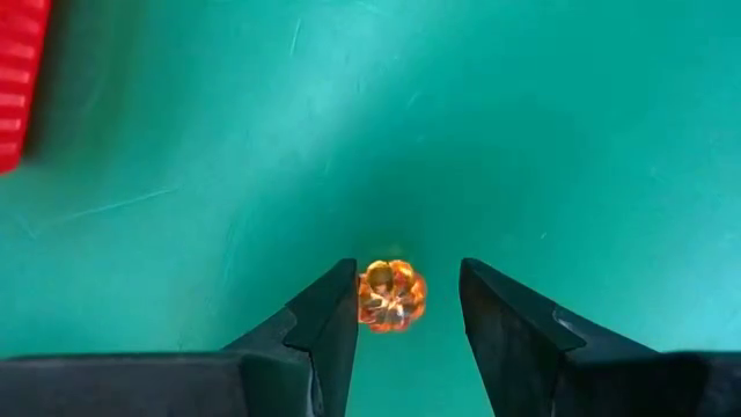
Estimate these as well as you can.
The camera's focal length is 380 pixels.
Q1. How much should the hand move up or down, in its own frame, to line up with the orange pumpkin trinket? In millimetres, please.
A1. 5 mm down

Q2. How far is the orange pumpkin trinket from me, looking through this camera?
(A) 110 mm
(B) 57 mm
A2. A

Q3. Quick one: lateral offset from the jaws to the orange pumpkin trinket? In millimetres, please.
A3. 5 mm left

